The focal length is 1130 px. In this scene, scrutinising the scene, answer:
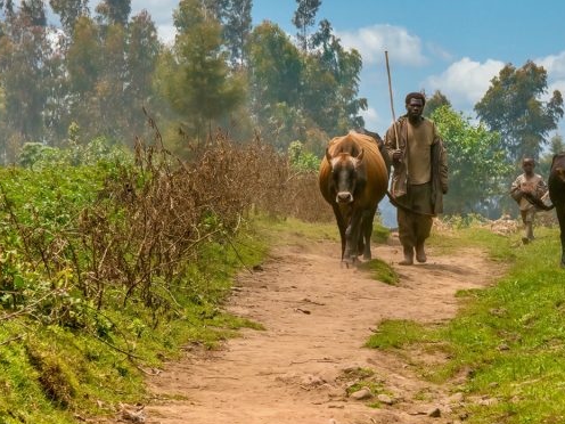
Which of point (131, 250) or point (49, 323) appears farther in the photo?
point (131, 250)

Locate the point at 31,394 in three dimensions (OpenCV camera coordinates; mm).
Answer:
(-1643, 1198, 7578)

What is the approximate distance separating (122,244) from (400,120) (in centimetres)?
735

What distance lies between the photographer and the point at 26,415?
717 cm

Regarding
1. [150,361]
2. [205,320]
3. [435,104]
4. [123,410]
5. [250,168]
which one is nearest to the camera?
[123,410]

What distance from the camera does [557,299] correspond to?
13344 mm

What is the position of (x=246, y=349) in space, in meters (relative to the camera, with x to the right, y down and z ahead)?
(-0.35, 1.35, 11.27)

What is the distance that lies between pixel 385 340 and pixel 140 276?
8.64 ft

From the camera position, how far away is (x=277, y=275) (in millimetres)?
16804

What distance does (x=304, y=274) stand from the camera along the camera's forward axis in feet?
56.1

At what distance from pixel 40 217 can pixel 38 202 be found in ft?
3.98

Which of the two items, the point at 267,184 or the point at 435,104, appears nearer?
the point at 267,184

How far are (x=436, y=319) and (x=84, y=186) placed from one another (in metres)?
7.43

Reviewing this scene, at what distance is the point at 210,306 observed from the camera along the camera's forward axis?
13261 millimetres

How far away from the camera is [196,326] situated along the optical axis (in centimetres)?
1201

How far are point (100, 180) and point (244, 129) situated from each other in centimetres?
5882

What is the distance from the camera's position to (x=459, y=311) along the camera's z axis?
13776mm

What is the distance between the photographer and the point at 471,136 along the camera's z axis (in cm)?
6136

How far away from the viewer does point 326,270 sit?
17.5 meters

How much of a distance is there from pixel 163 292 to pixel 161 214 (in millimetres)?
927

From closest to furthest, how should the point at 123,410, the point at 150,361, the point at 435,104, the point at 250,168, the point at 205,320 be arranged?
the point at 123,410
the point at 150,361
the point at 205,320
the point at 250,168
the point at 435,104

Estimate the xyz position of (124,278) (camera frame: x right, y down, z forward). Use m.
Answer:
(-1.65, 0.70, 12.04)

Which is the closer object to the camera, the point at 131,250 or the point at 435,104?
the point at 131,250
